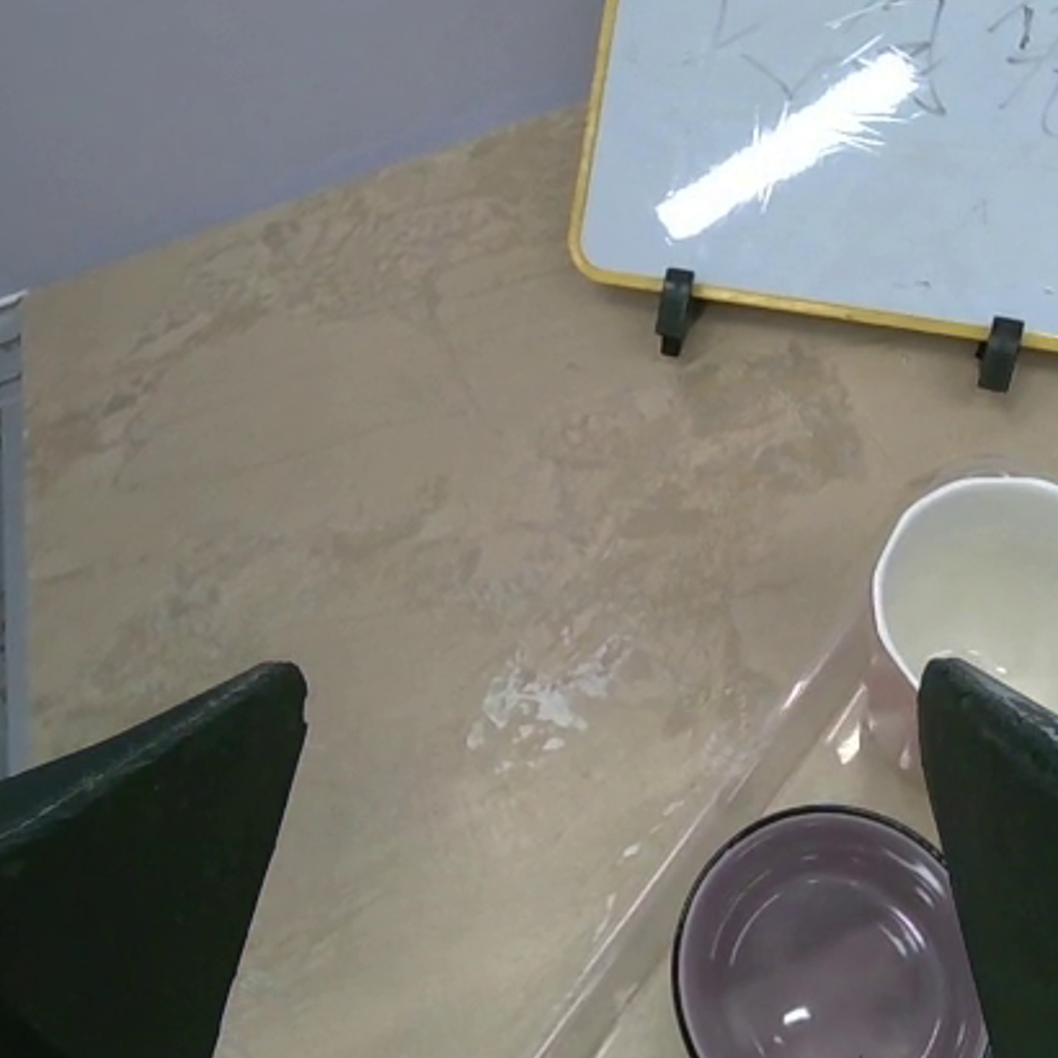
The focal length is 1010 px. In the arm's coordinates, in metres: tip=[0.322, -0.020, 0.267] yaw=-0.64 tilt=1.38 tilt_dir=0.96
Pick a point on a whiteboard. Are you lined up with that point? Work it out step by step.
Whiteboard: at (961, 96)
Going straight down, the gripper lands at: (717, 900)
Offset right in the image ≈ 0.118 m
Offset up in the image ≈ 0.327 m
Image right, in the arm's axes = (cos(yaw), sin(yaw)) = (cos(-0.64), sin(-0.64)) = (0.802, -0.597)
Image up, in the arm's axes = (-sin(yaw), cos(yaw)) = (0.597, 0.802)
Move = offset right × image right + offset up × image up = 0.118 × (0.802, -0.597) + 0.327 × (0.597, 0.802) = (0.290, 0.192) m
Goal = tip + move = (0.322, -0.020) + (0.290, 0.192) = (0.612, 0.172) m
Length of the move = √(0.290² + 0.192²) = 0.348 m
Lined up (within 0.02 m)? 0.348 ≥ 0.02, so no
